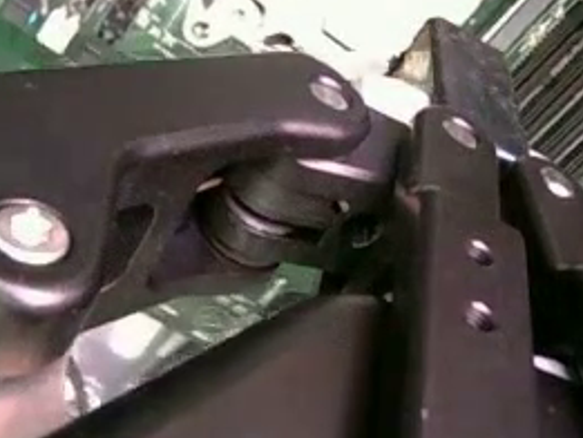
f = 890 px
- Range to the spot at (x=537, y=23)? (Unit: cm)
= 22.4
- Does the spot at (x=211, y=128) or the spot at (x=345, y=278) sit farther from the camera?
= spot at (x=345, y=278)
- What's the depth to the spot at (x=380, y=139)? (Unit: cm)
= 12.1
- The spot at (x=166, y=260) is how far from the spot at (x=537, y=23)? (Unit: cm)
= 14.9
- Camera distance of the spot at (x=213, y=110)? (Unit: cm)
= 10.1
